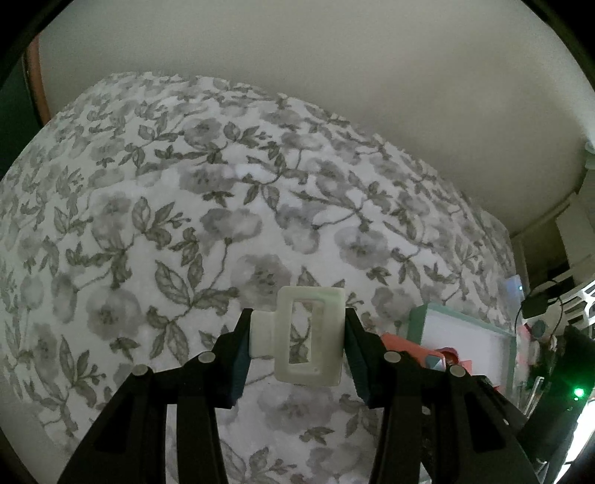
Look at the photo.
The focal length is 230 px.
How far away does the surface at (379, 192) sit from the point where this was shot in meters?

0.330 metres

distance camera the grey floral bedspread at (186, 223)
(Unit: meters)

0.234 metres

Next, the distance between the surface at (172, 349) and the grey floral bedspread at (186, 223). (Unit: meters)

0.135 metres

between the surface at (363, 358) and the surface at (351, 381) which is further from camera

the surface at (351, 381)

